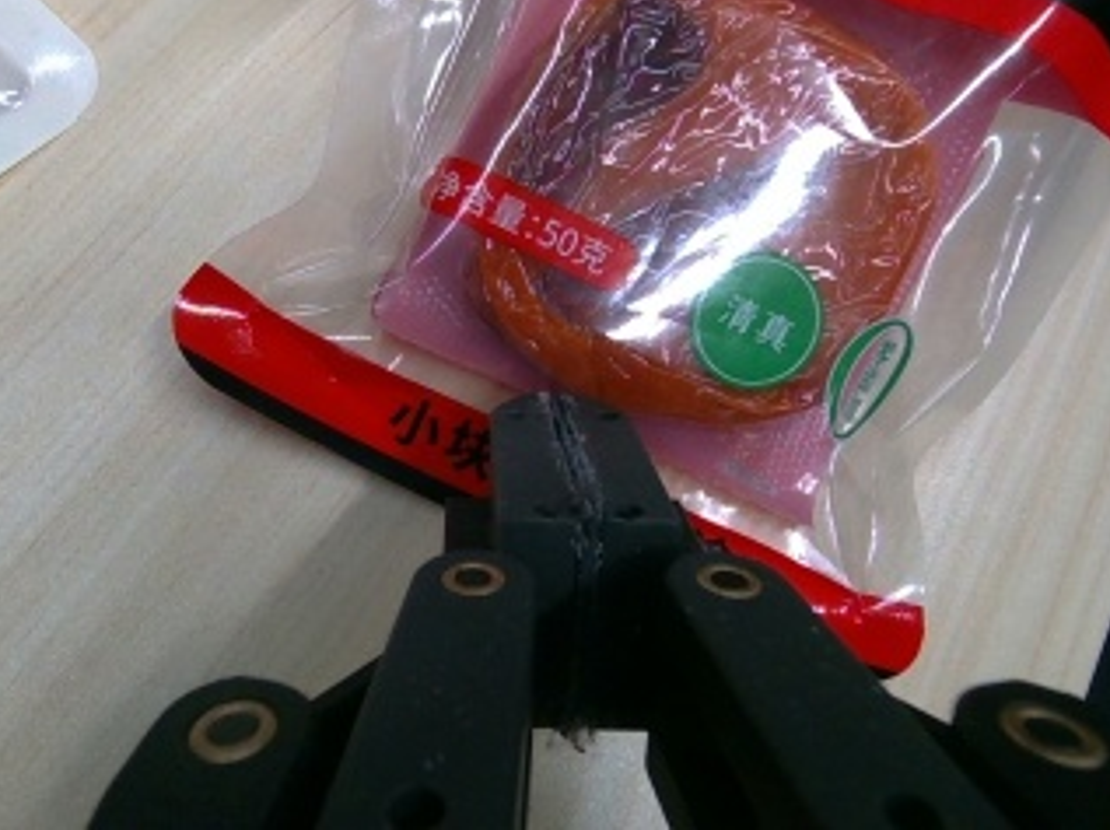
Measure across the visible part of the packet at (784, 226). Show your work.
True size ~ 13.1 cm
Edge pixels: (359, 31), (1024, 337)
Size in pixels = sqrt((1024 - 359)**2 + (337 - 31)**2) = 732 px
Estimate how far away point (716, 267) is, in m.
0.108
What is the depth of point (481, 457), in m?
0.101
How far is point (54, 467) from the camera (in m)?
0.106
